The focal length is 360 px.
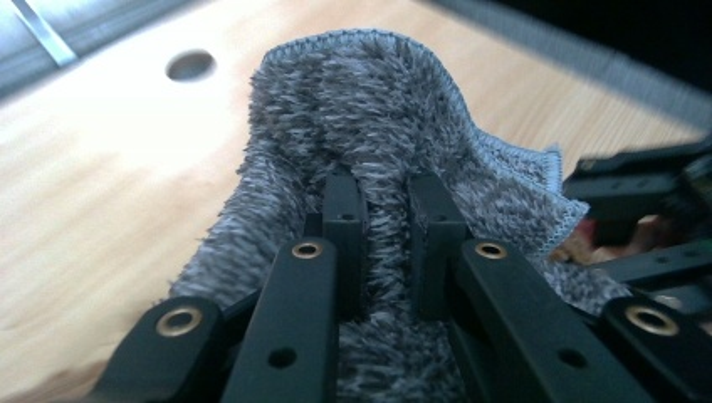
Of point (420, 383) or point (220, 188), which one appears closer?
point (420, 383)

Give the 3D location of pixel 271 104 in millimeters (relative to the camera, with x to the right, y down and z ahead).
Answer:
(-25, -29, 111)

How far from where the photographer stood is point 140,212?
27.8 centimetres

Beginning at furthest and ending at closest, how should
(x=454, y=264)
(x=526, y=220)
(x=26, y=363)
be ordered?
(x=26, y=363) → (x=526, y=220) → (x=454, y=264)

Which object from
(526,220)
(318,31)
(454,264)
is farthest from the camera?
(318,31)

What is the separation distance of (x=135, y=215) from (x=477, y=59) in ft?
1.146

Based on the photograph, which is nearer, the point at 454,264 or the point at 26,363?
the point at 454,264

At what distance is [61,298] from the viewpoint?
24.4cm

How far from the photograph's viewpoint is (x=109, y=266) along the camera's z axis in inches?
10.06

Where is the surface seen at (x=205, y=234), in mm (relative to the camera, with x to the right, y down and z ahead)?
(-110, 25, 269)

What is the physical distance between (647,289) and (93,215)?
346 mm

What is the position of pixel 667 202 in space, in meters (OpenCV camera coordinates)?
(0.143, 0.001, 0.164)

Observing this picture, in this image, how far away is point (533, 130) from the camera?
1.065 ft

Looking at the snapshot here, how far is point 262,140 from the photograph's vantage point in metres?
0.114

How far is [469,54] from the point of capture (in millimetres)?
379

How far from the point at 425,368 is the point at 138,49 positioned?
43.1 cm

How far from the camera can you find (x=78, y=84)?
0.351 m

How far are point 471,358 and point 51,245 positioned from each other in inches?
12.26

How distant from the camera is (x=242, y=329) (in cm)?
7.0

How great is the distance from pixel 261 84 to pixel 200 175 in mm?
210

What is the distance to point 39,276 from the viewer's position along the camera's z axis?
0.251 metres

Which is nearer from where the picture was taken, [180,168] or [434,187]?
[434,187]

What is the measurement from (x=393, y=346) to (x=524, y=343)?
0.141 feet
